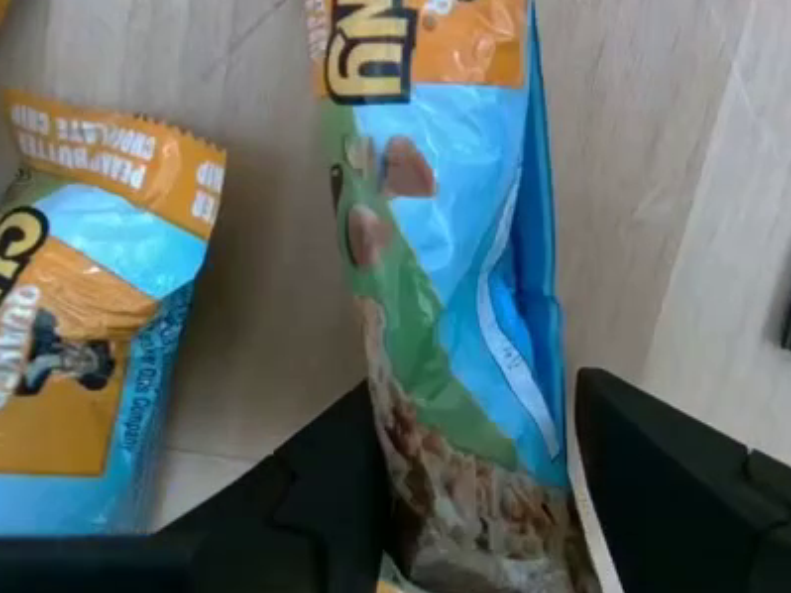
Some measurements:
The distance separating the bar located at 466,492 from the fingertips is 0.04 m.
